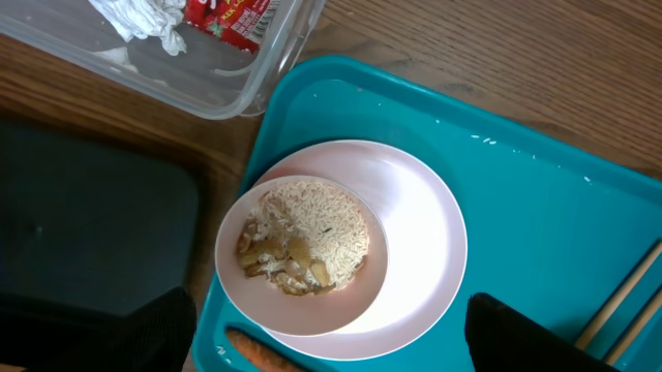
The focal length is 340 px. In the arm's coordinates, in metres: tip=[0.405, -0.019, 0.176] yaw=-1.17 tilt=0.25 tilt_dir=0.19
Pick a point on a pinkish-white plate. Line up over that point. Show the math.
Pinkish-white plate: at (400, 187)
Going straight down, the gripper lands at: (318, 187)
Error right in the picture ≈ 0.065 m
Error up in the picture ≈ -0.001 m
Picture right, in the arm's axes = (cos(yaw), sin(yaw)) = (cos(-1.17), sin(-1.17)) = (0.390, -0.921)
Picture up, in the arm's axes = (-sin(yaw), cos(yaw)) = (0.921, 0.390)
Move = error right × picture right + error up × picture up = 0.065 × (0.390, -0.921) + (-0.001) × (0.921, 0.390) = (0.024, -0.060) m
Goal = tip + move = (0.405, -0.019) + (0.024, -0.060) = (0.429, -0.079) m
Distance to move = √(0.024² + (-0.060)²) = 0.065 m
Lined up before the move (within 0.02 m)? 0.065 ≥ 0.02, so no
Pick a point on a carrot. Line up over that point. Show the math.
Carrot: at (251, 347)
Going straight down, the gripper lands at: (318, 187)
Error right in the picture ≈ -0.059 m
Error up in the picture ≈ -0.143 m
Picture right, in the arm's axes = (cos(yaw), sin(yaw)) = (cos(-1.17), sin(-1.17)) = (0.390, -0.921)
Picture up, in the arm's axes = (-sin(yaw), cos(yaw)) = (0.921, 0.390)
Move = error right × picture right + error up × picture up = -0.059 × (0.390, -0.921) + (-0.143) × (0.921, 0.390) = (-0.155, -0.001) m
Goal = tip + move = (0.405, -0.019) + (-0.155, -0.001) = (0.250, -0.020) m
Distance to move = √((-0.155)² + (-0.001)²) = 0.155 m
Lined up before the move (within 0.02 m)? 0.155 ≥ 0.02, so no
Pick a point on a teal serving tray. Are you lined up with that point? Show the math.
Teal serving tray: at (562, 211)
Going straight down, the gripper lands at: (318, 187)
Error right in the picture ≈ 0.208 m
Error up in the picture ≈ -0.024 m
Picture right, in the arm's axes = (cos(yaw), sin(yaw)) = (cos(-1.17), sin(-1.17)) = (0.390, -0.921)
Picture up, in the arm's axes = (-sin(yaw), cos(yaw)) = (0.921, 0.390)
Move = error right × picture right + error up × picture up = 0.208 × (0.390, -0.921) + (-0.024) × (0.921, 0.390) = (0.059, -0.201) m
Goal = tip + move = (0.405, -0.019) + (0.059, -0.201) = (0.464, -0.220) m
Distance to move = √(0.059² + (-0.201)²) = 0.209 m
Lined up (within 0.02 m)? 0.209 ≥ 0.02, so no
